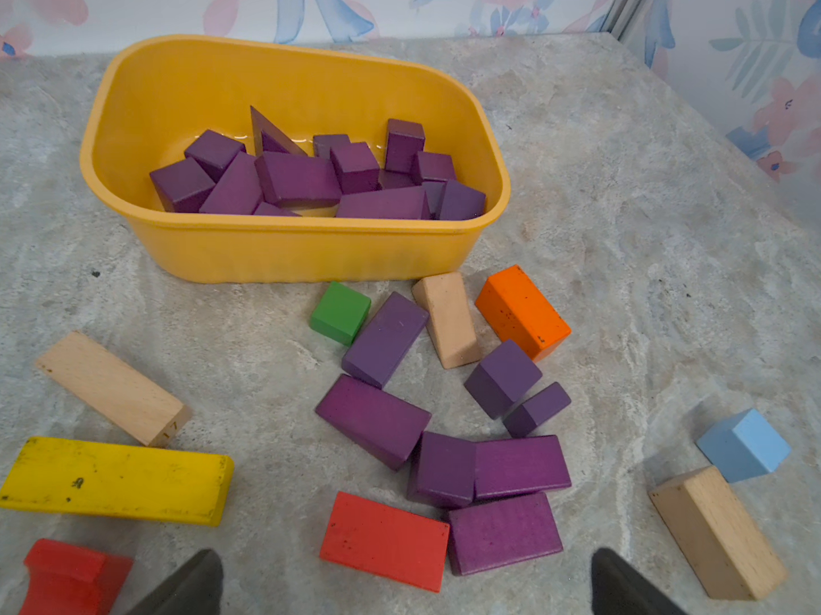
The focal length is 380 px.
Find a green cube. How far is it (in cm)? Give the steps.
Pixel: (340, 313)
Opposite edges: (327, 337), (352, 289)
Size in the image = √((352 − 327)² + (337 − 289)²) = 54 px
Actual size ≈ 3.3 cm
Depth = focal length × actual size ÷ size in the image = 380 × 3.3 ÷ 54 = 23.2 cm
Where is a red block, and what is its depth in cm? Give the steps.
Pixel: (383, 540)
Opposite edges: (328, 524), (445, 559)
Size in the image = √((445 − 328)² + (559 − 524)²) = 122 px
Actual size ≈ 6.0 cm
Depth = focal length × actual size ÷ size in the image = 380 × 6.0 ÷ 122 = 18.7 cm
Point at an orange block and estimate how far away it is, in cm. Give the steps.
Pixel: (522, 313)
Opposite edges: (489, 277), (550, 352)
Size in the image = √((550 − 489)² + (352 − 277)²) = 97 px
Actual size ≈ 6.2 cm
Depth = focal length × actual size ÷ size in the image = 380 × 6.2 ÷ 97 = 24.3 cm
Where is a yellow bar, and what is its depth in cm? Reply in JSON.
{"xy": [115, 480], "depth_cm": 17.6}
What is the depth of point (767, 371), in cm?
31.1
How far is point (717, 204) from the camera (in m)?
0.41
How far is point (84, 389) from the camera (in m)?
0.19
